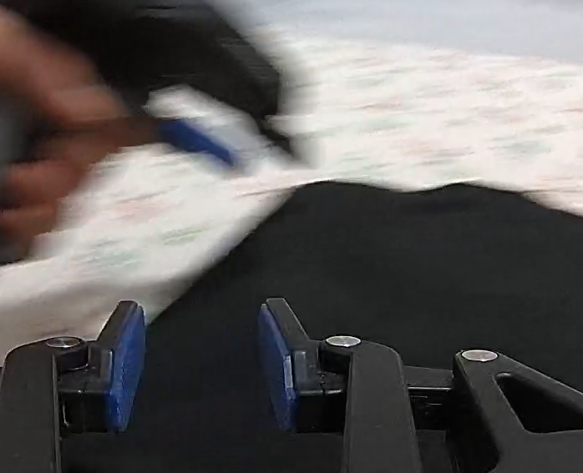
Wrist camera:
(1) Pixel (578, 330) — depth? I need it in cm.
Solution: 28.3 centimeters.
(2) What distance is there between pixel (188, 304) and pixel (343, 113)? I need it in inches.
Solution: 11.6 inches.
